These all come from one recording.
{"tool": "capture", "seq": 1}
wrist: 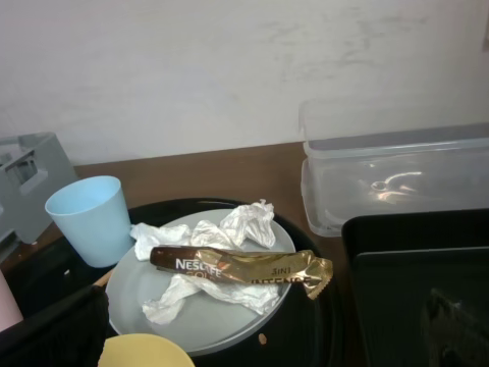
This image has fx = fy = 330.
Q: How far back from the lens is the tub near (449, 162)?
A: 32.0 cm.
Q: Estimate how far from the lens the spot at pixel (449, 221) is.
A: 30.9 cm.
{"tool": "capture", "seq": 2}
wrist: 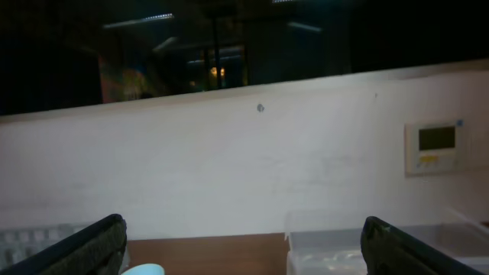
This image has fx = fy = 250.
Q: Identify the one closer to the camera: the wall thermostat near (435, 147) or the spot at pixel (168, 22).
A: The wall thermostat near (435, 147).
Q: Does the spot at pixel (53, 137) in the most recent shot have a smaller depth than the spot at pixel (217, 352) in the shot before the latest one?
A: No.
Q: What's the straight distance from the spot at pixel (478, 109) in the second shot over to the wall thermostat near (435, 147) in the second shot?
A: 12.0 cm.
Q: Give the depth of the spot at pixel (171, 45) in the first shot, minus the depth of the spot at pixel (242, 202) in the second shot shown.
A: -10.0 cm.
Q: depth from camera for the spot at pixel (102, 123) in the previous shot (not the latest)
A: 63.0 cm.
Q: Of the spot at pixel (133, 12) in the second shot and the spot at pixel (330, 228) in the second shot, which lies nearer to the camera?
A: The spot at pixel (330, 228) in the second shot.
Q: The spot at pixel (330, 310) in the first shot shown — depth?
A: 27.0 cm.
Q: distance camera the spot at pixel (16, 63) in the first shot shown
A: 58.9 cm.
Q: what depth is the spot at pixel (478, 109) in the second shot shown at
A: 55.8 cm.
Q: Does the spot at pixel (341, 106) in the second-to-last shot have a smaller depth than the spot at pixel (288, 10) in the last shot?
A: Yes.
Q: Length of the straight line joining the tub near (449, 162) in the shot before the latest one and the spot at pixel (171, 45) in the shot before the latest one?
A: 44.8 cm.
